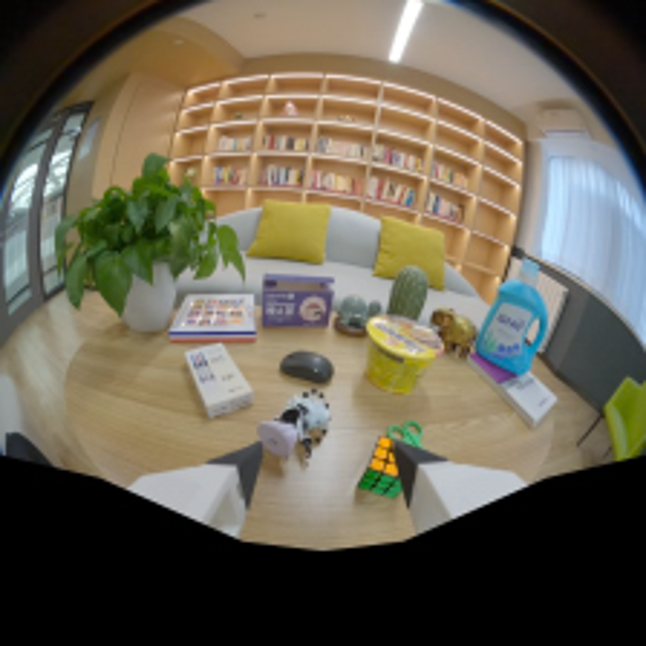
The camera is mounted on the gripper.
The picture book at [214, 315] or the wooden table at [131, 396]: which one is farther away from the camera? The picture book
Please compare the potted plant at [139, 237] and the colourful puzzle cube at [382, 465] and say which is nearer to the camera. The colourful puzzle cube
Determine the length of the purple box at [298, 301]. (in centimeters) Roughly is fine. ~15 cm
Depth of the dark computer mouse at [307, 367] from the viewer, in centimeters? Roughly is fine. ~43 cm
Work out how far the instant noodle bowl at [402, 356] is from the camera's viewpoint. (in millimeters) ~372 mm
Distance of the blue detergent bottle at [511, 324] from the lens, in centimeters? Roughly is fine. ~47 cm
